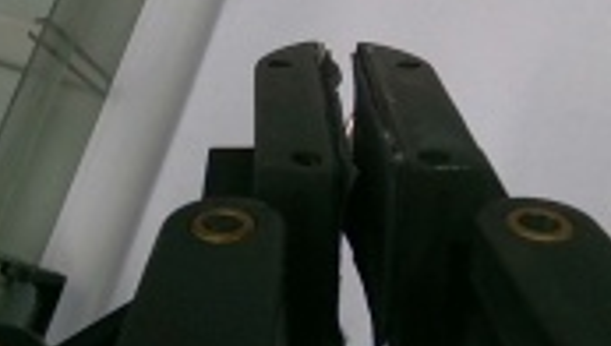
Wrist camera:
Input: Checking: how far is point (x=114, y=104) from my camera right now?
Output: about 19.1 cm
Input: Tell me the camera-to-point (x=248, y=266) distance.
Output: about 6.9 cm
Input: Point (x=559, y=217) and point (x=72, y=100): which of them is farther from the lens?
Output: point (x=72, y=100)
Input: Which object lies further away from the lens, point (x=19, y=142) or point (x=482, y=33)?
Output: point (x=482, y=33)
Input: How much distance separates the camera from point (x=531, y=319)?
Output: about 6.3 cm
